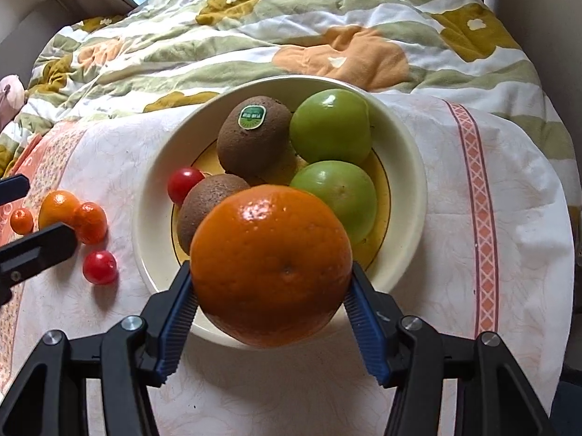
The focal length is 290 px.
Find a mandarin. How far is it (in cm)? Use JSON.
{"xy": [270, 251], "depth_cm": 8.1}
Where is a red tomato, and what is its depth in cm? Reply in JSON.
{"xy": [99, 266], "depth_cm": 19.6}
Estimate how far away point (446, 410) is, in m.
0.107
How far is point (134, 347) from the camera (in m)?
0.065
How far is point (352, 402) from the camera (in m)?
0.129
